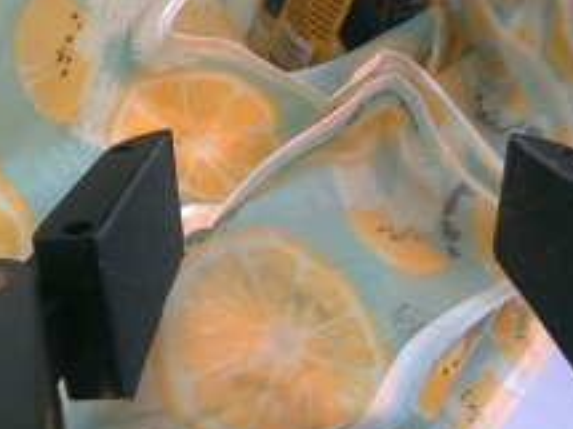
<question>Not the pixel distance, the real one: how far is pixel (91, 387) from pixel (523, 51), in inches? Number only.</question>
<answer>7.2</answer>
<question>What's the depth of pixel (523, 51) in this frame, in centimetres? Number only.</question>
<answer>20.0</answer>
